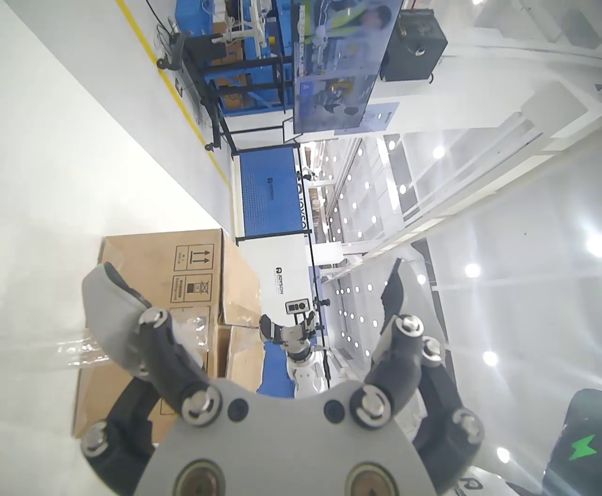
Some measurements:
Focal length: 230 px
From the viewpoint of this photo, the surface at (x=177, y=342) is 0.08 m away.
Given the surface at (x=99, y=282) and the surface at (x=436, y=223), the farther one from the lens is the surface at (x=436, y=223).
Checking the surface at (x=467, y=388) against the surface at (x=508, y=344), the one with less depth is the surface at (x=508, y=344).
